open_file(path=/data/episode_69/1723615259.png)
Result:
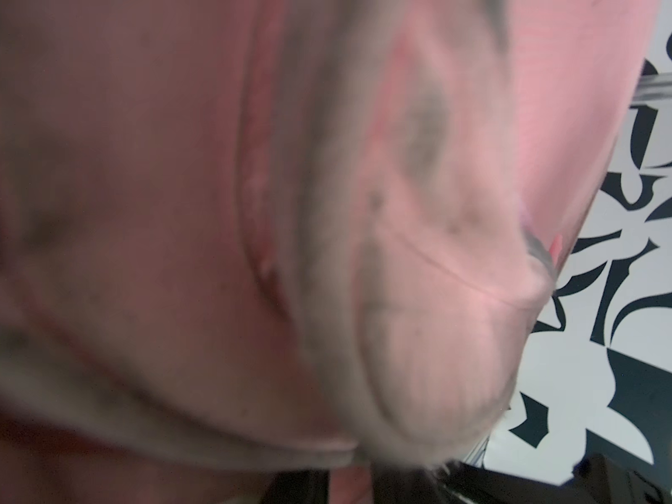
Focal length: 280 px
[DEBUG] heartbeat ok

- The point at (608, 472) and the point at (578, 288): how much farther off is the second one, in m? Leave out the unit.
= 0.479
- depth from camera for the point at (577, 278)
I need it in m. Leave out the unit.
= 0.587
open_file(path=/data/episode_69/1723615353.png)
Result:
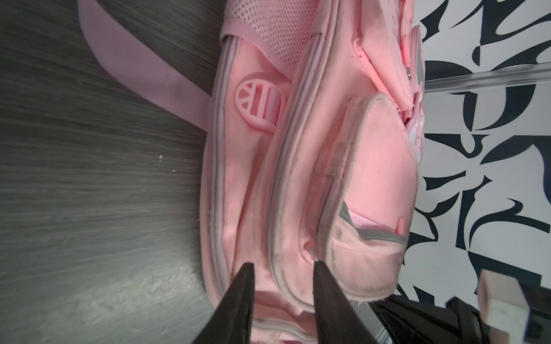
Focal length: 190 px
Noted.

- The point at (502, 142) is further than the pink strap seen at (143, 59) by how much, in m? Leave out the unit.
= 0.413
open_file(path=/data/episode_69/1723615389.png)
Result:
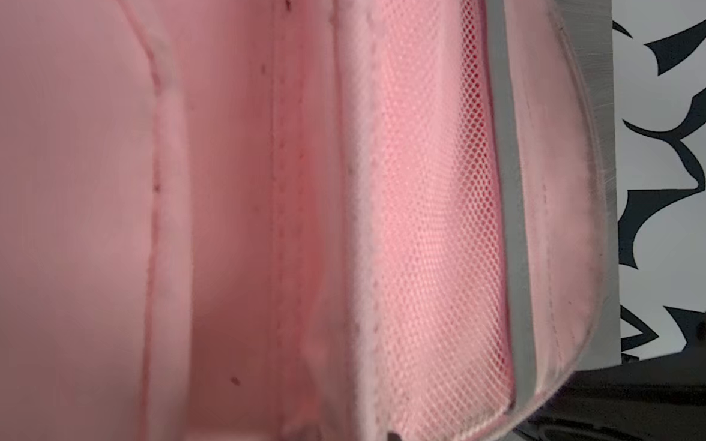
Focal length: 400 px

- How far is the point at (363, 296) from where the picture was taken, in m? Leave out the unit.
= 0.077
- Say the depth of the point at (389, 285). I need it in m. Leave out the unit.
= 0.090
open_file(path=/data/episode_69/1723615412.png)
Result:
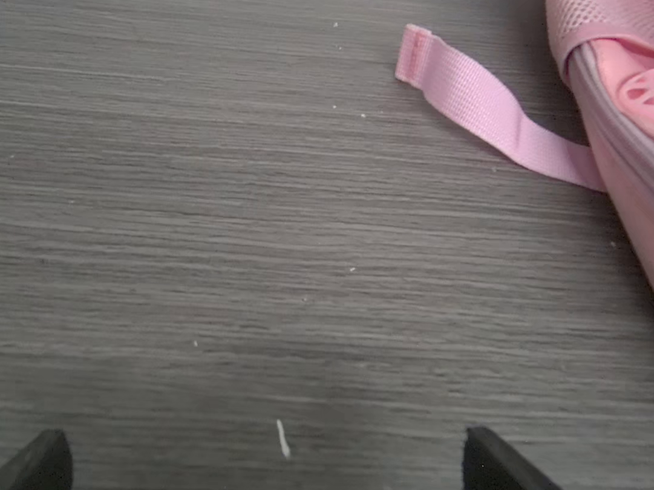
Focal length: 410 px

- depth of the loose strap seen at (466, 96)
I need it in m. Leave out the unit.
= 0.208
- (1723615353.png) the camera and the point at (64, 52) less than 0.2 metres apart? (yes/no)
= Yes
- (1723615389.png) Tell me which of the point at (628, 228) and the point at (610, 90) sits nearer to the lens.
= point at (610, 90)
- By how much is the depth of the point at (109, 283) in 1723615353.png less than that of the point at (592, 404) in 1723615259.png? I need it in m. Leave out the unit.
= 0.444
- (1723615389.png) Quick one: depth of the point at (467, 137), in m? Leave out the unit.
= 0.113
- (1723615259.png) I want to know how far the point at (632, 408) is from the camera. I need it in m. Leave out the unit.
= 0.529
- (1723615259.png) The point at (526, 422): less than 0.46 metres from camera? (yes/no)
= No
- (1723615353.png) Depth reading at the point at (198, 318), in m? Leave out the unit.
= 0.171
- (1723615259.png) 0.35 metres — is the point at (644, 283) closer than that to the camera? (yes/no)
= No
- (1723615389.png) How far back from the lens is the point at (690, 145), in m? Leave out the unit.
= 0.530
